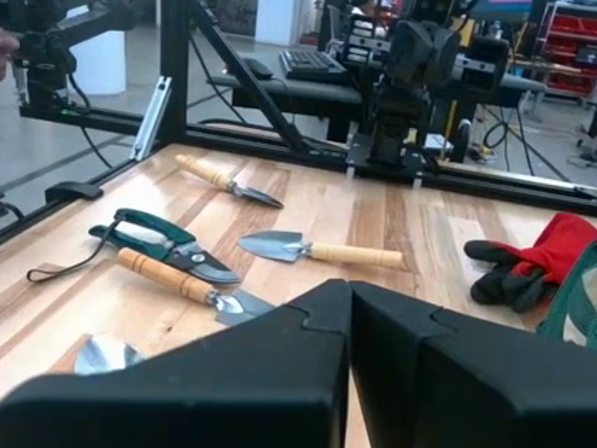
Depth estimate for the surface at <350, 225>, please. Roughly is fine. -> 58 cm
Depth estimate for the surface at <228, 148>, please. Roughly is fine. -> 78 cm
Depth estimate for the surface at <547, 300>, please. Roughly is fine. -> 45 cm
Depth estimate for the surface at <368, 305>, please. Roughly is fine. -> 8 cm
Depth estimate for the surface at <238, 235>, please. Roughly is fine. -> 51 cm
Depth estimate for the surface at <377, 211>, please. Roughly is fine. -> 63 cm
